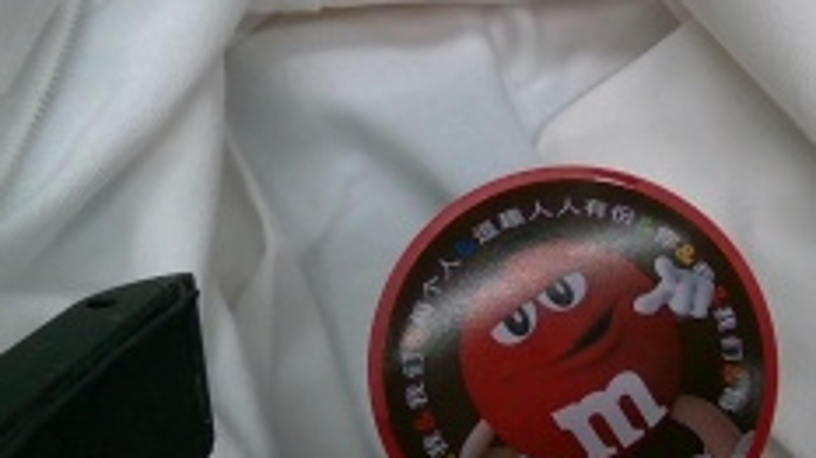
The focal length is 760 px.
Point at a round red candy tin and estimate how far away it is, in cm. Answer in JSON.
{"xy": [576, 375], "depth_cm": 11.6}
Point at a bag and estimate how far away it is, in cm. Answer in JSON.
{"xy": [183, 78], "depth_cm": 15.7}
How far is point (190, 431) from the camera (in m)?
0.085
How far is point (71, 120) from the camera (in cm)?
14.9
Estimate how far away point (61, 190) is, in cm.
14.6
